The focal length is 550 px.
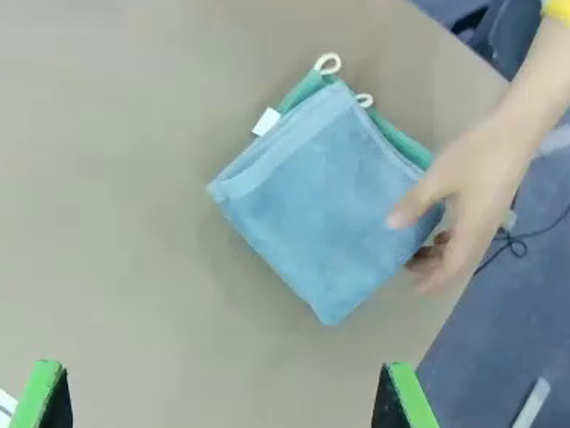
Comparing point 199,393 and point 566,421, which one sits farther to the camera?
point 566,421

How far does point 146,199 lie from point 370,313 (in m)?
0.255

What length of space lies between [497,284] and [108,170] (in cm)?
135.2

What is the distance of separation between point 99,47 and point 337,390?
1.405 feet

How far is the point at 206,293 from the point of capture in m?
0.525

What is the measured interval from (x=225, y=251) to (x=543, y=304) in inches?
55.18

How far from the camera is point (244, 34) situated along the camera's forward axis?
21.83 inches

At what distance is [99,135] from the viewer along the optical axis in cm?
51.5

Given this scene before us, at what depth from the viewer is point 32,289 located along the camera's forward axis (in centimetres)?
49.0

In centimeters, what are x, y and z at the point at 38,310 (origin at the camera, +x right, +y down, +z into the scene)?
(-23.7, 9.4, 48.9)

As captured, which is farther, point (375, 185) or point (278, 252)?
point (375, 185)

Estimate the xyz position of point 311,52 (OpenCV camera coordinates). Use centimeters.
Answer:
(3.0, -17.1, 56.8)

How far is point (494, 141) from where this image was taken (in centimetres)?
39.3

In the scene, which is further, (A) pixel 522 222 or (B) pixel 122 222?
(A) pixel 522 222

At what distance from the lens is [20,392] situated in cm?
47.8

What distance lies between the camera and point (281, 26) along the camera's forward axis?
56.3cm

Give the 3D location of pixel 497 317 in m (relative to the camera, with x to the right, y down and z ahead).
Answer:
(0.646, 0.309, 1.555)

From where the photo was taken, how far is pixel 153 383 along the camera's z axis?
1.664 ft

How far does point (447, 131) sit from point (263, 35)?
9.01 inches

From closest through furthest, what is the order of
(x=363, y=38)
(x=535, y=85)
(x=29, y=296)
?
1. (x=535, y=85)
2. (x=29, y=296)
3. (x=363, y=38)

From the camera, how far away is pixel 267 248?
19.36 inches

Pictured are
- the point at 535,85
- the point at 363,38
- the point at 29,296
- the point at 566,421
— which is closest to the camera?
the point at 535,85

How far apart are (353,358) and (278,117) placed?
25.7 cm
